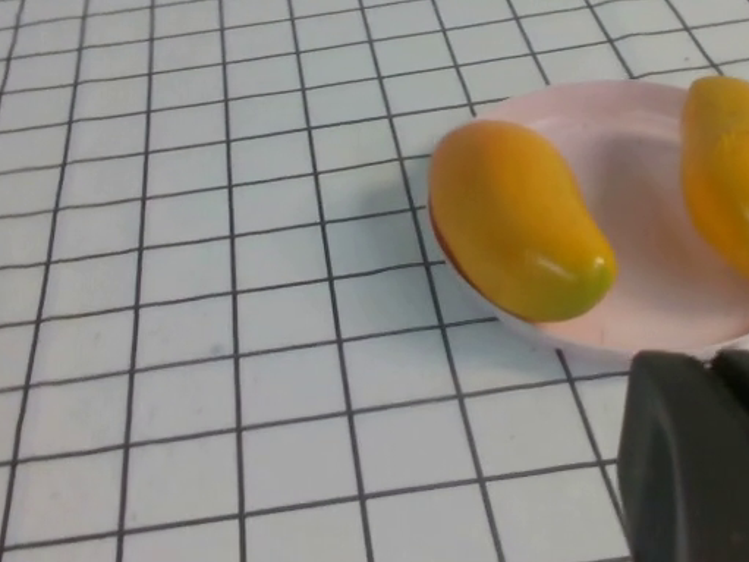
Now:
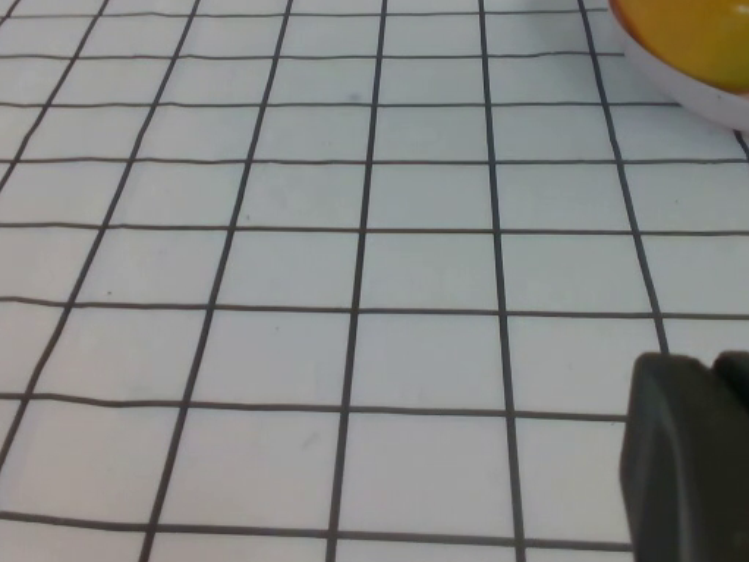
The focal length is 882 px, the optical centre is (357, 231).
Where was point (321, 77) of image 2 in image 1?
[183, 326]
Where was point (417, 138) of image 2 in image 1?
[280, 392]
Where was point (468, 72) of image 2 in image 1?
[318, 301]
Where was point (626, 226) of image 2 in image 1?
[472, 473]
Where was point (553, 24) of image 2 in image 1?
[387, 229]
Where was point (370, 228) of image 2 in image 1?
[248, 511]
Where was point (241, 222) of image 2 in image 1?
[128, 523]
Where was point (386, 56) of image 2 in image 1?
[240, 291]
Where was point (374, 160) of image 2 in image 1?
[243, 426]
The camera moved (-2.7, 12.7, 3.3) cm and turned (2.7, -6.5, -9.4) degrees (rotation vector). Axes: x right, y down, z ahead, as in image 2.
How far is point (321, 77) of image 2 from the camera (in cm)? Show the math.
Match in image 1: (183, 326)
Lens distortion: small
With the camera's turn undone = (183, 326) rotated by (-2.7, 6.5, 9.4) degrees = (268, 345)
Parallax in y = 345 - 77 = 268 px
Pixels from centre = 345 - 231 = 114 px
Depth = (focal length * move down - pixels from centre * move ahead) / parallax = (882 * 12.7 - 114 * 3.3) / 268 = (11201.4 - 376.2) / 268 = 10825.2 / 268 = 40.4 cm
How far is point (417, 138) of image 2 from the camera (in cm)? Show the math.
Match in image 1: (280, 392)
Lens distortion: small
With the camera's turn undone = (280, 392) rotated by (-2.7, 6.5, 9.4) degrees = (351, 428)
Parallax in y = 428 - 138 = 290 px
Pixels from centre = 428 - 231 = 197 px
Depth = (focal length * move down - pixels from centre * move ahead) / parallax = (882 * 12.7 - 197 * 3.3) / 290 = (11201.4 - 650.1) / 290 = 10551.3 / 290 = 36.4 cm
